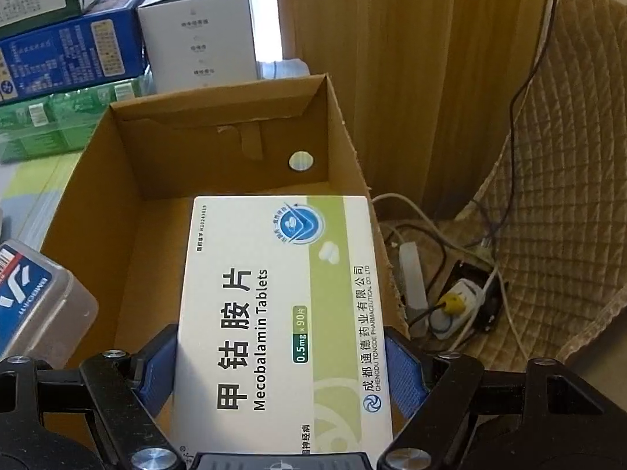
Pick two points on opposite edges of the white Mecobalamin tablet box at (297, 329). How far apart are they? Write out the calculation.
True size ≈ 6.2 cm
Edge pixels: (178, 328), (382, 330)
Apparent size = √((382 − 178)² + (330 − 328)²) = 204 px
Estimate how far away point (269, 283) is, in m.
0.135
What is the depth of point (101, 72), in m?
0.474
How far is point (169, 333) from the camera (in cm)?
12.7
